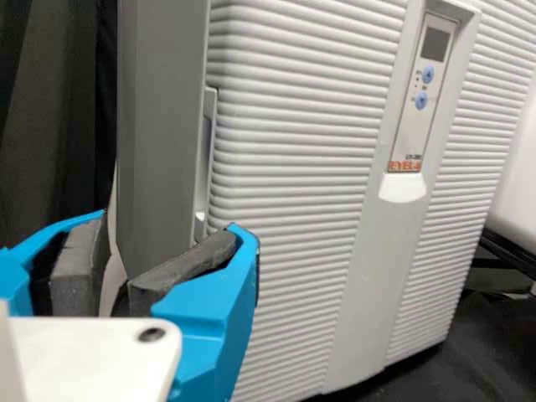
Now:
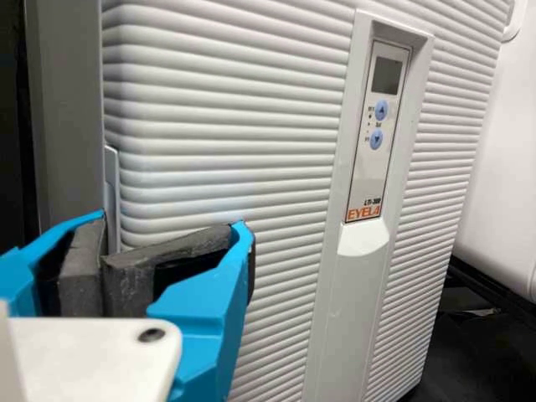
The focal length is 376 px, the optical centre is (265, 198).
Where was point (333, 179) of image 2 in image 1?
[380, 132]
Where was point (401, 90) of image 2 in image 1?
[448, 57]
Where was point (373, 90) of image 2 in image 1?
[421, 55]
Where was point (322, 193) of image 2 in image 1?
[370, 141]
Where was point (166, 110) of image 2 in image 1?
[255, 58]
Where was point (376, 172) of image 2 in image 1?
[419, 130]
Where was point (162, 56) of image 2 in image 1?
[257, 14]
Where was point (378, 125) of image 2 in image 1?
[424, 87]
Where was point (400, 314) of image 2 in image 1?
[431, 267]
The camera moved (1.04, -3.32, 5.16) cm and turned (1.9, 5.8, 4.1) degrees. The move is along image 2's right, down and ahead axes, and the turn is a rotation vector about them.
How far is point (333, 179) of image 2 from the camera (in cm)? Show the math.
Same point in image 1: (380, 132)
Lens distortion: small
Corrected for the turn = (380, 132) rotated by (-1.9, -5.8, -4.1) degrees = (335, 140)
Disparity in y = 140 - 179 = -39 px
Pixels from centre = 140 - 198 = -58 px
Depth = (focal length * move down - pixels from centre * move ahead) / disparity = (376 * (-3.32) - (-58) * 5.16) / (-39) = (-1248.32 - (-299.28)) / (-39) = -949.04 / (-39) = 24.3 cm
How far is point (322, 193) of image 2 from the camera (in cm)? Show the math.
Same point in image 1: (370, 141)
Lens distortion: small
Corrected for the turn = (370, 141) rotated by (-1.9, -5.8, -4.1) degrees = (326, 149)
Disparity in y = 149 - 193 = -44 px
Pixels from centre = 149 - 198 = -49 px
Depth = (focal length * move down - pixels from centre * move ahead) / disparity = (376 * (-3.32) - (-49) * 5.16) / (-44) = (-1248.32 - (-252.84)) / (-44) = -995.48 / (-44) = 22.6 cm
